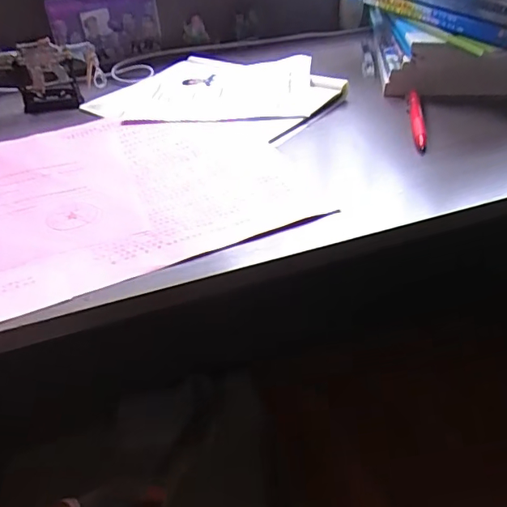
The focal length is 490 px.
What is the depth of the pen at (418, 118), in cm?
49.0
